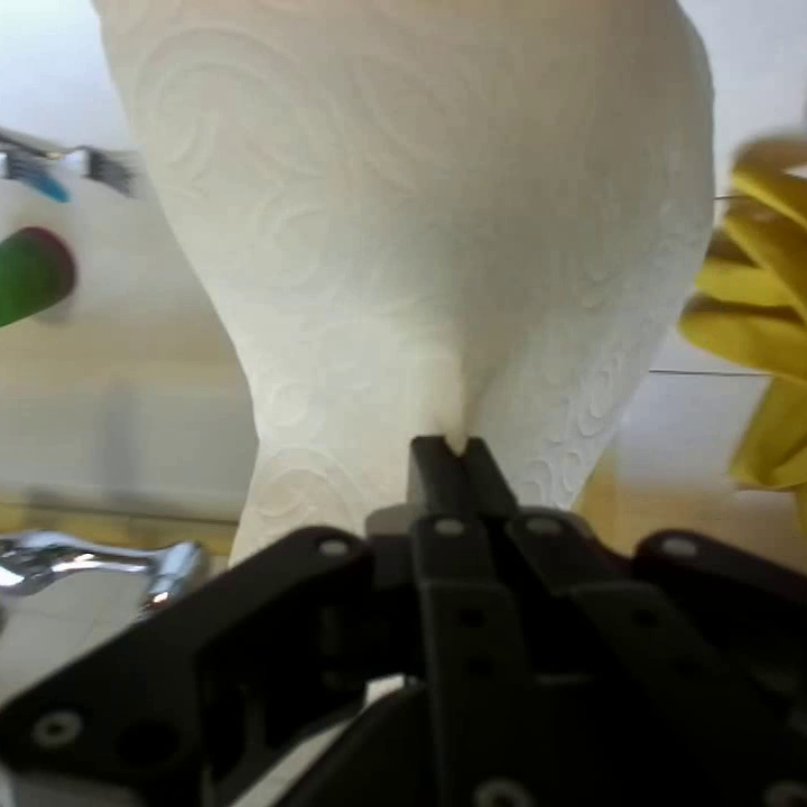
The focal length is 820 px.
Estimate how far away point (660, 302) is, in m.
0.179
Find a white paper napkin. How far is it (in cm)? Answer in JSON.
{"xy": [402, 212], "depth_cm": 16.3}
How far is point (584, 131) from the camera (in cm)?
15.9
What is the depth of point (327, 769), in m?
0.084
